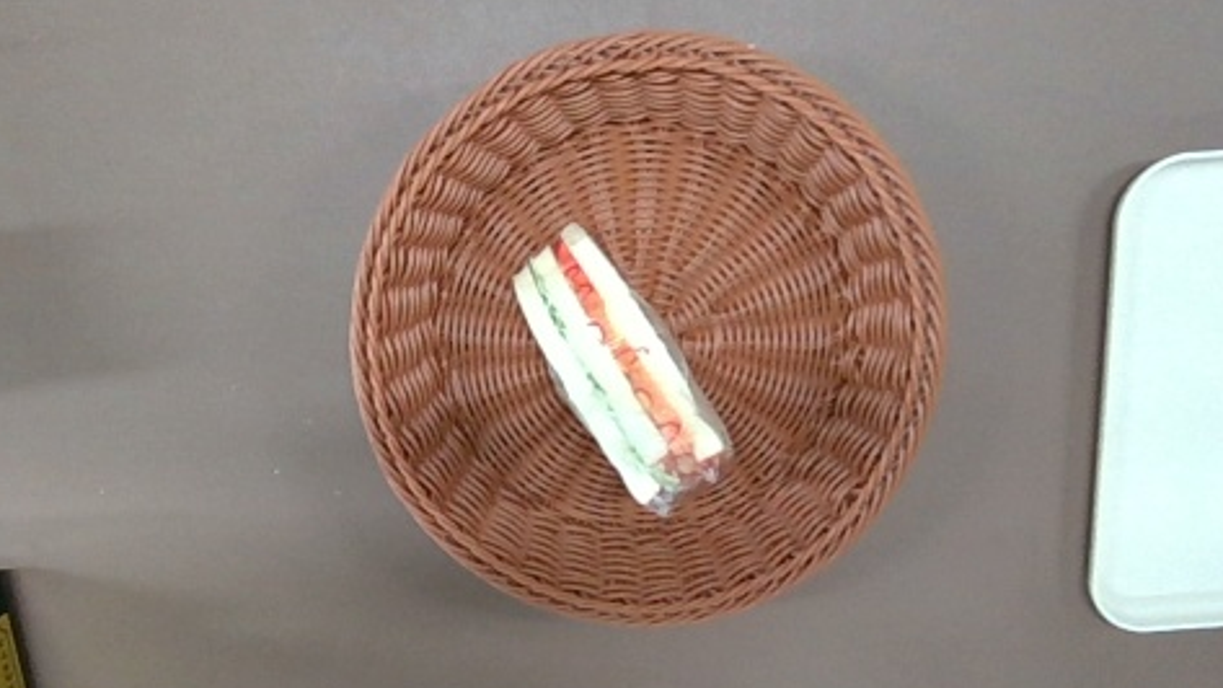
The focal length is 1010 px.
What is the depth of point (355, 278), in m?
0.49
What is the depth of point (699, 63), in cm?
45.6
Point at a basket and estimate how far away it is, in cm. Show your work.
Location: (743, 200)
Edge pixels: (352, 327), (942, 327)
Size in pixels = 942 - 352 = 590 px
Real size ≈ 29.0 cm
Distance from the camera = focal length · real size / size in pixels = 1010 · 29.0 / 590 = 49.6 cm
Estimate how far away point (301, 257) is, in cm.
54.2
